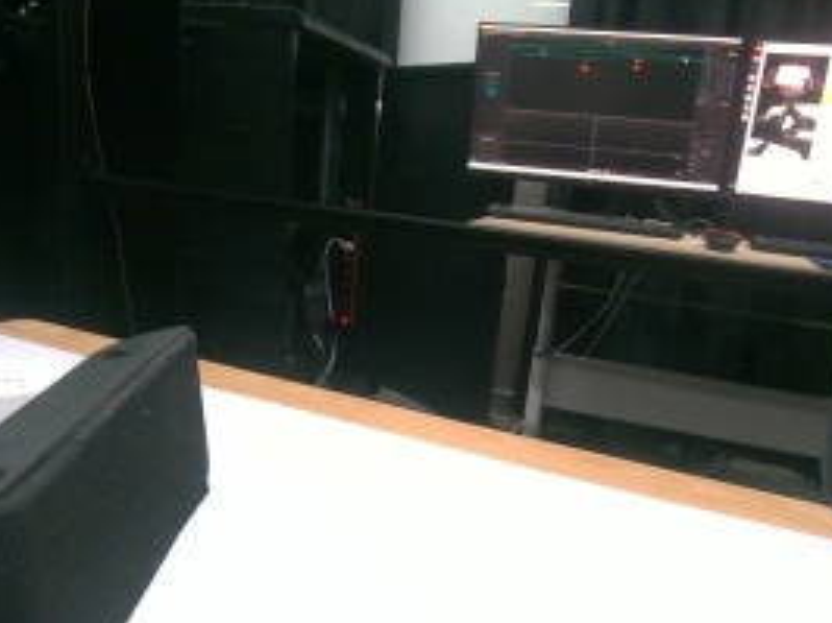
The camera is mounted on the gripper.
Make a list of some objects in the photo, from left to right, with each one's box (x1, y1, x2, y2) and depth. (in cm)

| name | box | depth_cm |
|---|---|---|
| black cabinet | [175, 3, 391, 385] | 172.1 |
| computer monitor | [469, 22, 744, 191] | 172.0 |
| black keyboard | [485, 203, 685, 238] | 164.8 |
| black computer mouse | [704, 229, 741, 250] | 139.5 |

